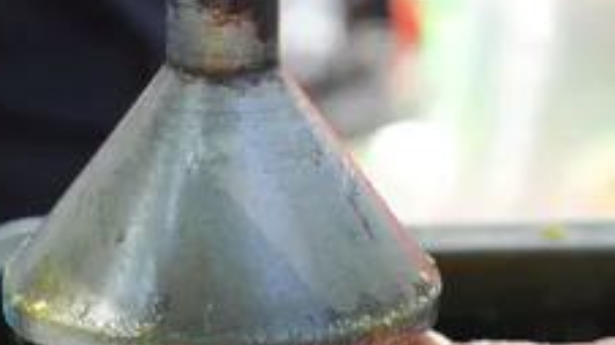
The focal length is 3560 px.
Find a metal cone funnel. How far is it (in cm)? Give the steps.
Pixel: (221, 234)
Edge pixels: (36, 234), (406, 234)
Size in pixels = 406 - 36 = 370 px
Actual size: about 8.3 cm
Depth = focal length * actual size / size in pixels = 3560 * 8.3 / 370 = 79.9 cm
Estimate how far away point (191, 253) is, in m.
0.789
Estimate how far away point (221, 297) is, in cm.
78.4
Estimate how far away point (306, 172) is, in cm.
80.7
